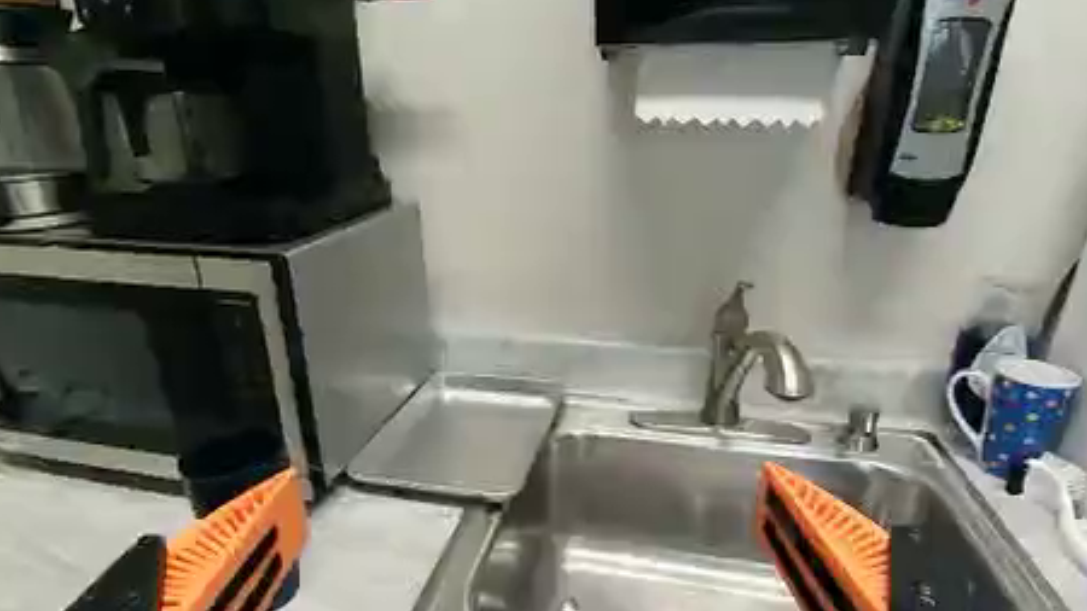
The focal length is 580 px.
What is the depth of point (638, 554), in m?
0.893
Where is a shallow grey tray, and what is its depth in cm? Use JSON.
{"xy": [464, 440], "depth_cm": 85.0}
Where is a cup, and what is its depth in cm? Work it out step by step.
Location: (1027, 392)
Edges: (998, 364), (1045, 451)
Span in pixels = √((1045 - 998)² + (451 - 364)²) = 99 px
Physical span ≈ 12.0 cm
Distance from the camera = focal length × physical span / span in pixels = 580 × 12.0 / 99 = 70.3 cm
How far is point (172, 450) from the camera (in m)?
0.701
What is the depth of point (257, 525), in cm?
15.3
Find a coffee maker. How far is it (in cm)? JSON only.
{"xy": [223, 97], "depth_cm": 67.7}
